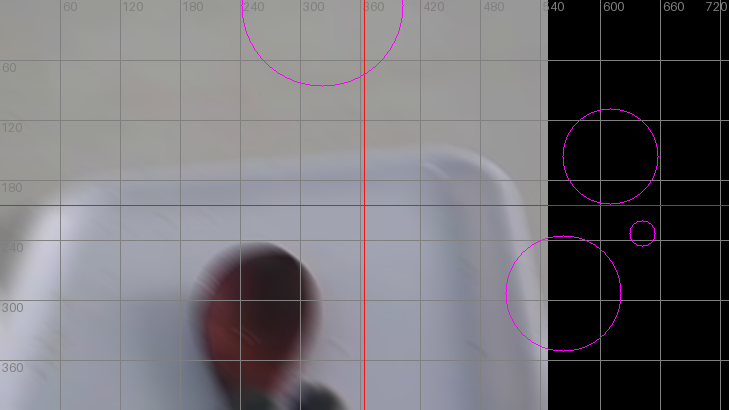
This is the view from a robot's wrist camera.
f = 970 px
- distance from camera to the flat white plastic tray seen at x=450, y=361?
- 325 millimetres
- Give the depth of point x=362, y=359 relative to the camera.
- 332 millimetres
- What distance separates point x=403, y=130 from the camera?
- 426 millimetres
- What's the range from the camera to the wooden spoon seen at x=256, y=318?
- 334 millimetres
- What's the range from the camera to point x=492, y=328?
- 332 millimetres
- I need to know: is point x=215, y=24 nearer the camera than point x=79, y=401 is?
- nope
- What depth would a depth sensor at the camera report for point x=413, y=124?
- 428 millimetres
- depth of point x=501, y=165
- 398 millimetres
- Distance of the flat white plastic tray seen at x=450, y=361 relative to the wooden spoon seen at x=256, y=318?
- 68 millimetres
